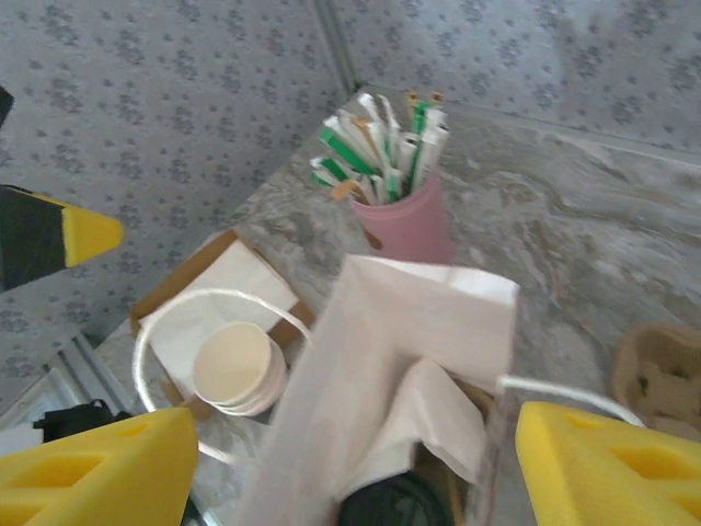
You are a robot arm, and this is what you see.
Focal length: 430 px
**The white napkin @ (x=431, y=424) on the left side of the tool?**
No.

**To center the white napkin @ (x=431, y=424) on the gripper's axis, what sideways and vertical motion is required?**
It's 6.0 cm right and 17.8 cm down.

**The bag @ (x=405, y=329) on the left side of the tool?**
No.

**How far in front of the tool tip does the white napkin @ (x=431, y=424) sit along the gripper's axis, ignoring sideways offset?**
About 17.2 cm, forward only.

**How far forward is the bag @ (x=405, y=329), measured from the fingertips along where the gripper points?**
23.0 cm more.

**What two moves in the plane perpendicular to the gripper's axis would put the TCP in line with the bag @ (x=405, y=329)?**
It's 4.5 cm right and 13.0 cm down.

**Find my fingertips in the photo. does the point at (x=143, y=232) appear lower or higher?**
In the photo, the point at (x=143, y=232) appears higher than the fingertips.

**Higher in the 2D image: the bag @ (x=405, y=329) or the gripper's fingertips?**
In the 2D image, the bag @ (x=405, y=329) appears higher than the gripper's fingertips.

